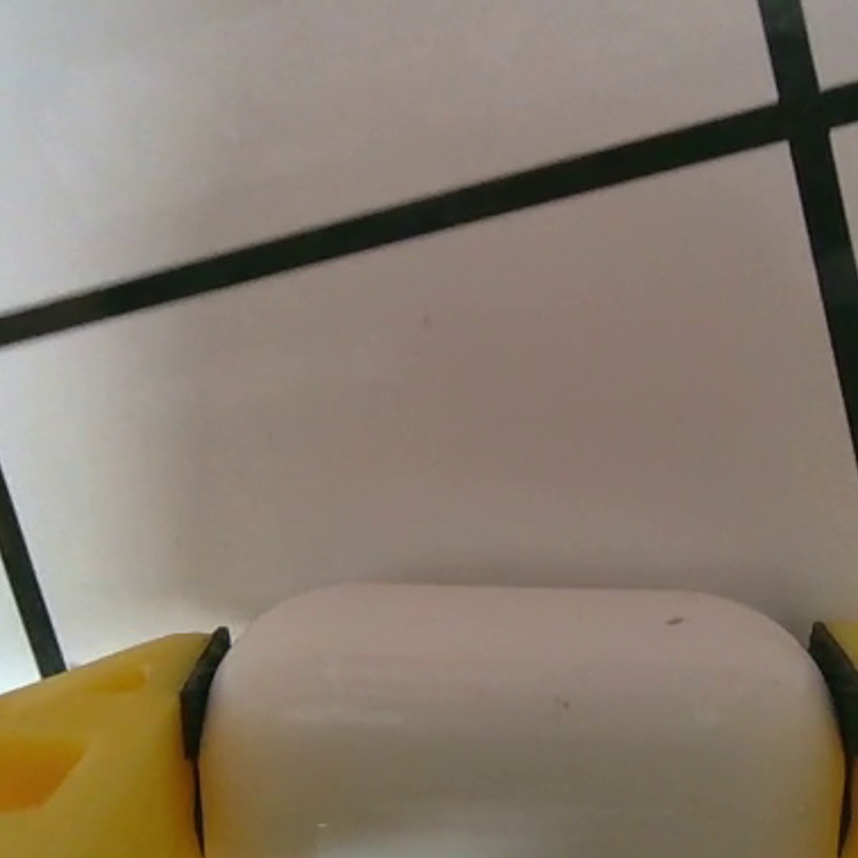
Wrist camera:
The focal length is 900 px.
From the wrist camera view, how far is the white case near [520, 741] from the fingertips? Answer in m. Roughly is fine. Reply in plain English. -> 0.02 m.
